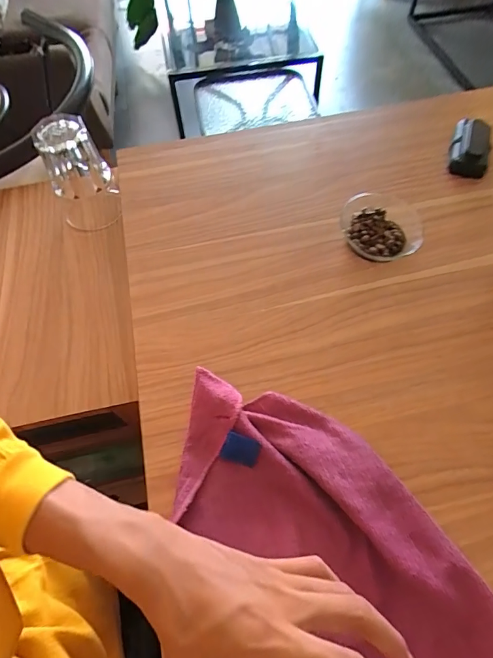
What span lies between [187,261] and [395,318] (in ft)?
0.857

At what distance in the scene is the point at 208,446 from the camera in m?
0.385

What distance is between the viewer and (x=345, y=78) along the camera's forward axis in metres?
2.135

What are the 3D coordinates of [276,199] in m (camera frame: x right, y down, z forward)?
(0.042, -0.180, 0.554)

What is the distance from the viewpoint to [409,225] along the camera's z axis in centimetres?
50.7

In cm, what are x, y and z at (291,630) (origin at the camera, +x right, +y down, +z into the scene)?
(2.5, 16.8, 22.1)

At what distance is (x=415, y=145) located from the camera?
1.930ft

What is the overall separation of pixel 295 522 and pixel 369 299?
0.256 metres

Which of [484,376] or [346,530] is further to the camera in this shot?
[484,376]

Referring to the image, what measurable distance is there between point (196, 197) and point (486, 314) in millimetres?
400

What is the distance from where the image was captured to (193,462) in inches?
14.99

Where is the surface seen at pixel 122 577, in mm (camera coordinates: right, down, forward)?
(-78, 156, 249)

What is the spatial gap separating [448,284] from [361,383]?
17.1 centimetres

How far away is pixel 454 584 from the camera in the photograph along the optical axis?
31.7 cm

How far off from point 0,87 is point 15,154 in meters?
0.949

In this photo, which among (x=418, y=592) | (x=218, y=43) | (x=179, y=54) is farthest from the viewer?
(x=218, y=43)

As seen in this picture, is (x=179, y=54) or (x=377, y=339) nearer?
(x=377, y=339)

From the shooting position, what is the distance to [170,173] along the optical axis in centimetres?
59.4

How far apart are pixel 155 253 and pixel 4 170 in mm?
345

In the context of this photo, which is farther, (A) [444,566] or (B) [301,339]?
(B) [301,339]

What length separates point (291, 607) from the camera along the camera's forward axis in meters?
0.237

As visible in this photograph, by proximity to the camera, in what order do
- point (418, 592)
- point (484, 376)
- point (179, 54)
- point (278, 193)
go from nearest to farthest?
point (418, 592), point (484, 376), point (278, 193), point (179, 54)

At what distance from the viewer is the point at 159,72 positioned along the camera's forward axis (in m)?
2.350
